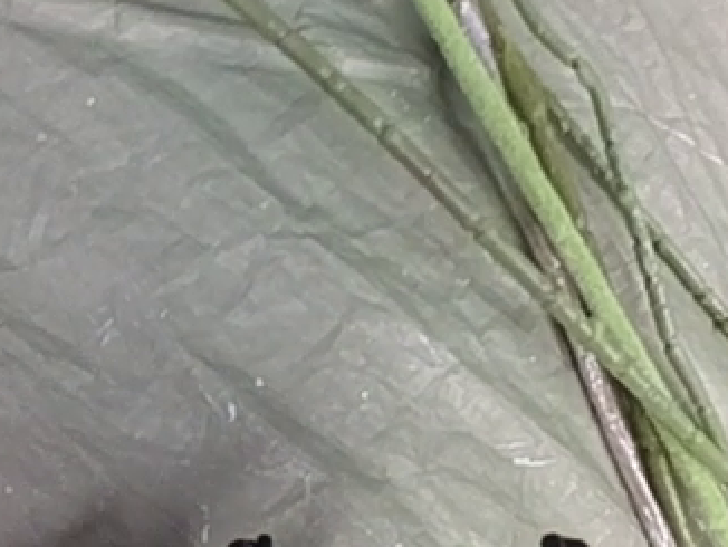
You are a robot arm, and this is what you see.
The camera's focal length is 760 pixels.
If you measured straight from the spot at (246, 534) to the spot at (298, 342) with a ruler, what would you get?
The straight-line distance between the spot at (246, 534) and the spot at (298, 342) is 37 mm.
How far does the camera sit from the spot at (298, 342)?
Relative to the camera, the spot at (298, 342) sits at a depth of 139 mm.
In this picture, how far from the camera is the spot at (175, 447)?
The spot at (175, 447) has a depth from the camera of 119 mm.
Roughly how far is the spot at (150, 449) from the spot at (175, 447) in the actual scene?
The spot at (150, 449) and the spot at (175, 447) sit about 4 mm from each other.
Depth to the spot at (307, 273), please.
The distance from the camera to the spot at (307, 273) is 146 mm.
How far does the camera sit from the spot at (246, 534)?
From the viewpoint of this photo, the spot at (246, 534) is 121 mm away.
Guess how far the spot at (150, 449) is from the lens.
The z-distance from the camera to the spot at (150, 449) is 116 mm.
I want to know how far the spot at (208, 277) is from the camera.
The picture puts the spot at (208, 277) at a depth of 134 mm.
